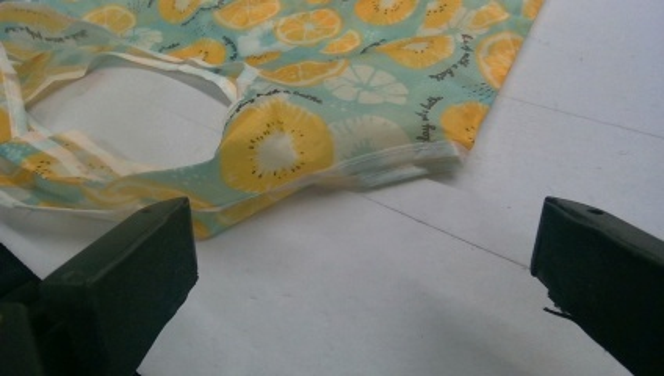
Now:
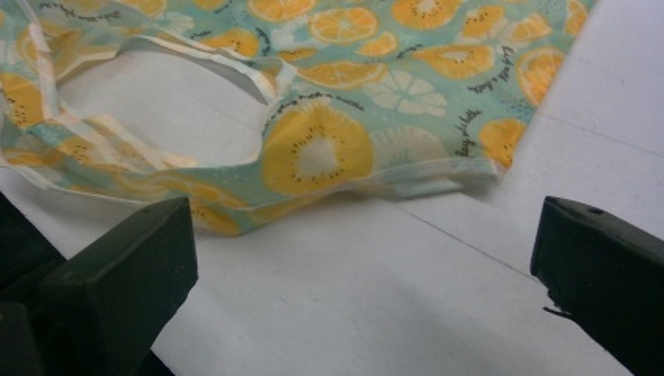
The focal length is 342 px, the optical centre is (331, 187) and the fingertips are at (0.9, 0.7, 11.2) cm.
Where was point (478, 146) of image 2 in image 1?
[439, 130]
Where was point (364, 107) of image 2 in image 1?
[322, 100]
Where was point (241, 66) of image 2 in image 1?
[208, 74]
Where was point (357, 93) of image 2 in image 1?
[318, 88]
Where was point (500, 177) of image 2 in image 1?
[463, 159]
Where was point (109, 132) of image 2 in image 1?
[77, 147]
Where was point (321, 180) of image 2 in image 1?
[283, 175]
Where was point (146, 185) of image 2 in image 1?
[116, 196]
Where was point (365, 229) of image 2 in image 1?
[334, 222]
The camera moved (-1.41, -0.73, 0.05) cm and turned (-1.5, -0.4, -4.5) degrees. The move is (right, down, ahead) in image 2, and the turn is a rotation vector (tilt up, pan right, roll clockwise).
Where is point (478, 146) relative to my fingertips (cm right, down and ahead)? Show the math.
Match in image 1: (439, 130)
Lens distortion: small
Corrected for the turn = (439, 130) rotated by (1.5, 0.4, 4.5) degrees = (447, 129)
Shift in x = 447 - 478 = -31 px
Pixels from centre = 447 - 331 = 116 px
Depth = (focal length · move right - pixels from centre · move ahead) / shift = (342 · (-1.41) - 116 · 0.05) / (-31) = (-482.22 - 5.8) / (-31) = -488.02 / (-31) = 15.7 cm
Right of the camera = (x - centre x) · depth / focal length = (478 - 331) · 15.7 / 342 = 6.7 cm
Down from the camera = (y - centre y) · depth / focal length = (146 - 187) · 15.7 / 342 = -1.9 cm
Offset = (right, down, depth) - fingertips = (6.7, -1.9, 15.7) - (0.9, 0.7, 11.2) = (5.8, -2.6, 4.5) cm
Between the fingers? no
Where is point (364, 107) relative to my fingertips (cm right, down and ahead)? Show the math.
Match in image 1: (322, 100)
Lens distortion: small
Corrected for the turn = (322, 100) rotated by (1.5, 0.4, 4.5) degrees = (332, 90)
Shift in x = 332 - 364 = -32 px
Pixels from centre = 332 - 331 = 1 px
Depth = (focal length · move right - pixels from centre · move ahead) / shift = (342 · (-1.41) - 1 · 0.05) / (-32) = (-482.22 - 0.05) / (-32) = -482.27 / (-32) = 15.1 cm
Right of the camera = (x - centre x) · depth / focal length = (364 - 331) · 15.1 / 342 = 1.5 cm
Down from the camera = (y - centre y) · depth / focal length = (107 - 187) · 15.1 / 342 = -3.5 cm
Offset = (right, down, depth) - fingertips = (1.5, -3.5, 15.1) - (0.9, 0.7, 11.2) = (0.6, -4.2, 3.9) cm
Between the fingers? no
